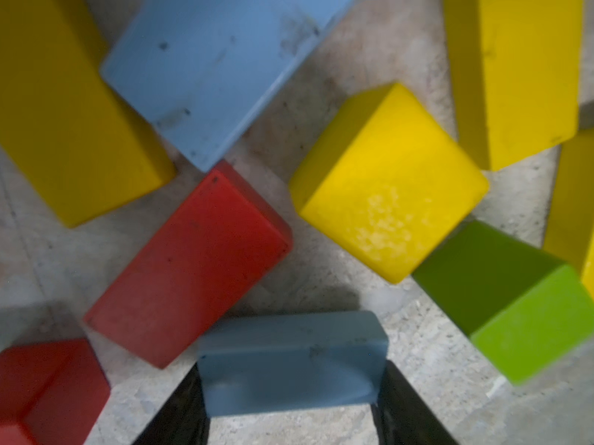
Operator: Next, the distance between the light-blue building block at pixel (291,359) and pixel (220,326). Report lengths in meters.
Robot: 0.027 meters
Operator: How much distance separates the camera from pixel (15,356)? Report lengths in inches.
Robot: 3.3 inches
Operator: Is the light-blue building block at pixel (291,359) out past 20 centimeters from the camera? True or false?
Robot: false
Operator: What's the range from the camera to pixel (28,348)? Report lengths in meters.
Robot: 0.088 meters
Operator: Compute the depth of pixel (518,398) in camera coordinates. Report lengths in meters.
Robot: 0.131 meters
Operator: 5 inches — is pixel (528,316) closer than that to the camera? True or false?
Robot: true
